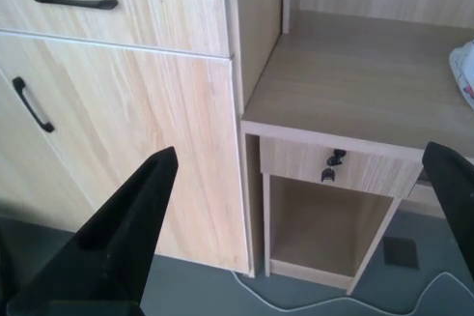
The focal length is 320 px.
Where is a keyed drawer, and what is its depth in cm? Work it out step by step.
Location: (371, 173)
Endpoints: (261, 153), (415, 181)
Apparent size = √((415 − 261)² + (181 − 153)²) = 157 px
Physical size ≈ 28.3 cm
Depth = focal length × physical size ÷ apparent size = 320 × 28.3 ÷ 157 = 57.7 cm
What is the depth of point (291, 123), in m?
0.530
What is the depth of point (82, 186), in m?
0.813
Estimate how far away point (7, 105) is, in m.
0.638
